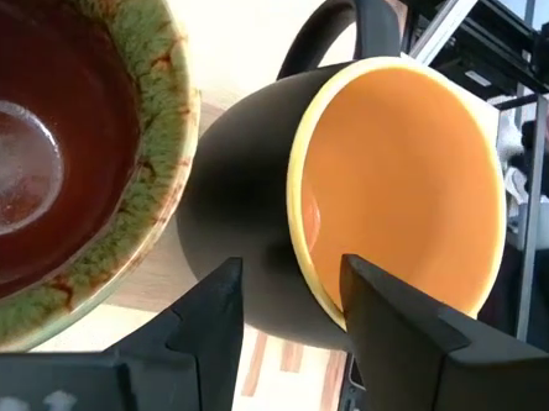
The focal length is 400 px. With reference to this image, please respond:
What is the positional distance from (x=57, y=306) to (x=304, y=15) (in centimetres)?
42.5

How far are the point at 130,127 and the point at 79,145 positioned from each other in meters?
0.06

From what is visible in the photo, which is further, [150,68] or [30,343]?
[150,68]

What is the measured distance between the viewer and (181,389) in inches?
1.94

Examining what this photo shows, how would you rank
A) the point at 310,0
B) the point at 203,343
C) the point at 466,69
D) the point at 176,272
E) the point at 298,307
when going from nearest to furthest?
the point at 203,343 < the point at 298,307 < the point at 176,272 < the point at 310,0 < the point at 466,69

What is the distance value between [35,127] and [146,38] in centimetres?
9.7

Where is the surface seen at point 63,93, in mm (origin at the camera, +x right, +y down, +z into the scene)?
(-73, -39, 135)

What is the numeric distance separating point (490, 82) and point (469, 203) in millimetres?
539

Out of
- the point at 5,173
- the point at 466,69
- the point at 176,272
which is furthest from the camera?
the point at 466,69

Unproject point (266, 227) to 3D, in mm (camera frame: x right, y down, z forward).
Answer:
(-2, 6, 116)

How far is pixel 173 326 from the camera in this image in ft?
0.22

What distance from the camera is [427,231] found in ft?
0.57

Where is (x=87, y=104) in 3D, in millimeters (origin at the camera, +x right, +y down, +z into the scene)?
(-63, -34, 131)

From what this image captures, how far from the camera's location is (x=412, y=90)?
0.14 metres

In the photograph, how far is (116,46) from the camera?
0.10 meters

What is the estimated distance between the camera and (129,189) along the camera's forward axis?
9.0 centimetres

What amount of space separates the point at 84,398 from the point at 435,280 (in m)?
0.15

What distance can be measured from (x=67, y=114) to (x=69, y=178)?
0.03 meters

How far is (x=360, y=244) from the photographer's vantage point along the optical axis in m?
0.20

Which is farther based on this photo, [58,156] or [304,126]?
[58,156]

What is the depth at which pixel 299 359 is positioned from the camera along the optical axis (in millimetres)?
386

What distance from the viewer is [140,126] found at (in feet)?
0.32
